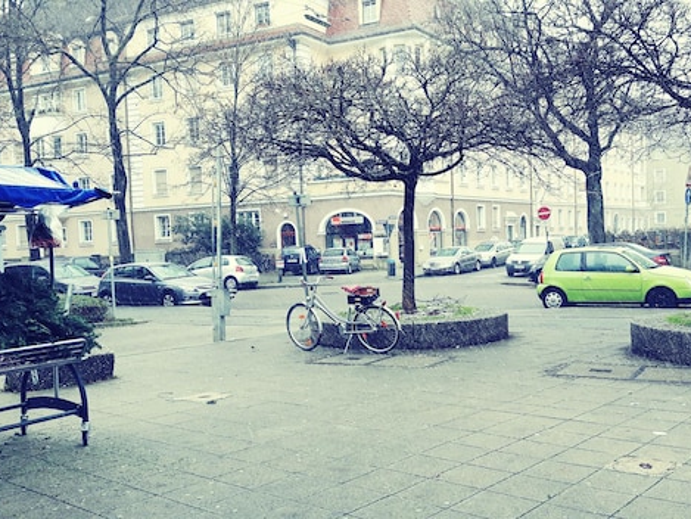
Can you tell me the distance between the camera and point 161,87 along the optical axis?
164ft

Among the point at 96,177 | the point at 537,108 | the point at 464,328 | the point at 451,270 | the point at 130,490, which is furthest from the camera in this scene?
the point at 96,177

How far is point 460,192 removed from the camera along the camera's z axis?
49.0m

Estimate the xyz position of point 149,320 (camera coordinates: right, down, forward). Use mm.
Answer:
(-5099, 1596, 20117)

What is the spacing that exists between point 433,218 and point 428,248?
2.06m

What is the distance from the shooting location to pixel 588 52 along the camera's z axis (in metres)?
10.1

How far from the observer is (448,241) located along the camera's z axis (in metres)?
48.0

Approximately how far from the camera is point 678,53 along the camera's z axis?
9.63 metres

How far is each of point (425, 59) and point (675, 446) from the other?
8.45m

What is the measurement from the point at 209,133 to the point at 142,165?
20.8 m

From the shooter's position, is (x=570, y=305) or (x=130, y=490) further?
(x=570, y=305)

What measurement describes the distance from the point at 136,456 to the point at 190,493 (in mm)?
1232

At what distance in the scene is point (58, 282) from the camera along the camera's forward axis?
86.9 ft

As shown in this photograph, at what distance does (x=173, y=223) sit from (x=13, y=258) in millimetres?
15180

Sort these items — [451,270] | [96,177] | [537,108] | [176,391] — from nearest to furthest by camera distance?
[176,391] < [537,108] < [451,270] < [96,177]

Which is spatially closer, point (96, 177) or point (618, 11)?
point (618, 11)

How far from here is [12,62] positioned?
84.9 ft

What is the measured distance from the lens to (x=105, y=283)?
86.9ft

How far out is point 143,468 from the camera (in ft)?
18.9

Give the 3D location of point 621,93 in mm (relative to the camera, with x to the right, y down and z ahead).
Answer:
(4200, -2529, 11318)

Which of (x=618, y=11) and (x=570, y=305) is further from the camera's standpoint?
(x=570, y=305)

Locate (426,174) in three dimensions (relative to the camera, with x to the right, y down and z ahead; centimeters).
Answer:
(142, -148, 1315)

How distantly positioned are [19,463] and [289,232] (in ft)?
134
